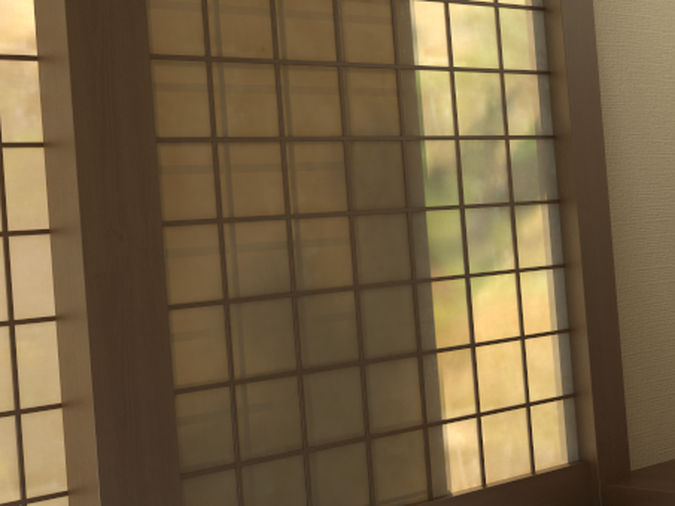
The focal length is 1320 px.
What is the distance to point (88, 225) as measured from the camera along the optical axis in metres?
3.74

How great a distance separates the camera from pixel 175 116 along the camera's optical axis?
4032 mm

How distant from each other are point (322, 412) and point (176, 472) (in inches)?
24.1

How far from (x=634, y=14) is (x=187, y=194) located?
7.47 ft

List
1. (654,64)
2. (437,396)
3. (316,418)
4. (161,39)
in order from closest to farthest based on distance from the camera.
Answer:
(161,39)
(316,418)
(437,396)
(654,64)

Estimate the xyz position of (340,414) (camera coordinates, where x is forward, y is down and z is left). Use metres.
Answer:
(4.36, 0.53, -0.01)

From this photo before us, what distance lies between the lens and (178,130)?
13.2 ft

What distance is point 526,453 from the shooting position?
4882 mm

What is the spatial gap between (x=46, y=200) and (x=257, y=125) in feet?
2.31

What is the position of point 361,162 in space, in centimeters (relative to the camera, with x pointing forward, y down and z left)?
(446, -30, -8)

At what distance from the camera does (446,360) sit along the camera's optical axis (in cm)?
466

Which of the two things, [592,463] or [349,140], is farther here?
[592,463]

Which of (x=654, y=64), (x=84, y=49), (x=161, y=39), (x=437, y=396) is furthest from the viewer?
(x=654, y=64)

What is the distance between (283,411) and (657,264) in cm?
193

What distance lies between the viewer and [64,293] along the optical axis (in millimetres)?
3825

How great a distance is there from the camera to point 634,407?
17.2 ft

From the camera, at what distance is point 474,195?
4779mm

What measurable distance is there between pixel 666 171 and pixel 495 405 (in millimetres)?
1366

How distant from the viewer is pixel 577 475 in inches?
196

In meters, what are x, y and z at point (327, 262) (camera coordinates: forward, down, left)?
(4.35, 0.03, 0.03)

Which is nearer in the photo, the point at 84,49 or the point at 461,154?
the point at 84,49

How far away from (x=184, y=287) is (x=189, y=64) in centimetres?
68

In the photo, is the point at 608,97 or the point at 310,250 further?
the point at 608,97
